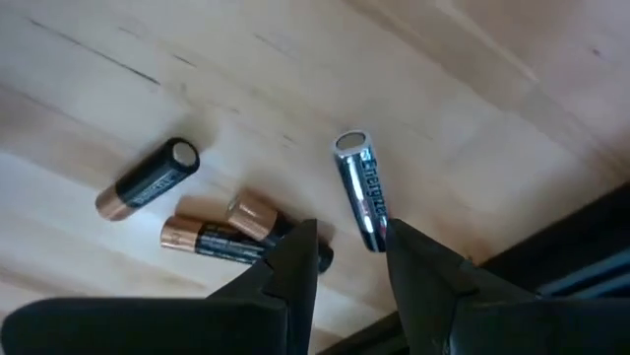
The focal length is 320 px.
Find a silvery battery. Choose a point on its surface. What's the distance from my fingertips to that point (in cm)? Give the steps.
Where the fingertips would meet: at (349, 234), depth ≈ 10.9 cm
Silvery battery: at (359, 192), depth ≈ 10.7 cm
Forward = object depth - fingertip depth = 10.7 - 10.9 = -0.2 cm
Right of the fingertips ≈ 0.3 cm
Down from the fingertips ≈ -1.4 cm
Distance = sqrt(forward^2 + right^2 + down^2) = sqrt((-0.2)^2 + 0.3^2 + (-1.4)^2) = 1.4 cm
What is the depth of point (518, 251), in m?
0.13
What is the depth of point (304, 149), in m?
0.11
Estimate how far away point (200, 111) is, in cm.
10.6
